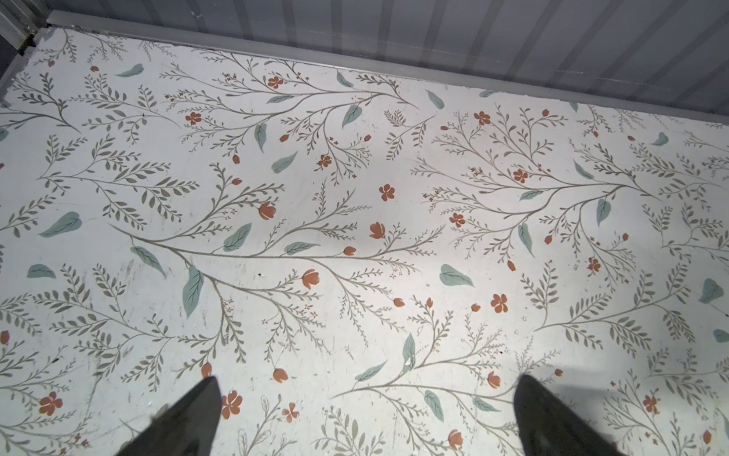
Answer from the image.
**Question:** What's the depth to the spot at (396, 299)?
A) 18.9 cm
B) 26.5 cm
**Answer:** B

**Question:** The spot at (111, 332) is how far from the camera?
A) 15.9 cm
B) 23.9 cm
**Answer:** B

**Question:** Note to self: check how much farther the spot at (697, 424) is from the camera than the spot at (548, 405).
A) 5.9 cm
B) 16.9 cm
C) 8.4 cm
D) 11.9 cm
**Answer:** B

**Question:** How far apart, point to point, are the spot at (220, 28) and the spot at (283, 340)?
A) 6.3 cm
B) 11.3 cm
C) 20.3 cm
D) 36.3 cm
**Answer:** D

